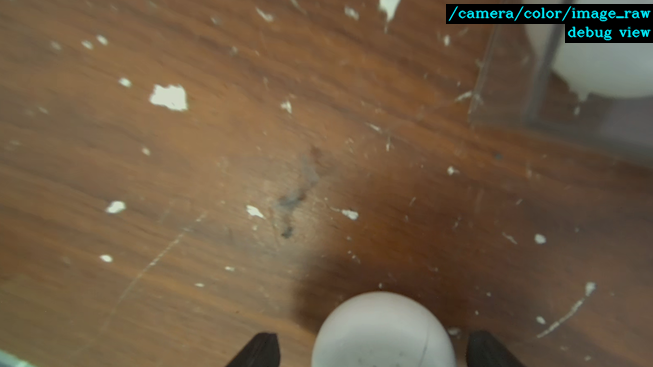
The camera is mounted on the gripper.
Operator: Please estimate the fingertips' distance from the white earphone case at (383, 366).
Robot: 0.5 in.
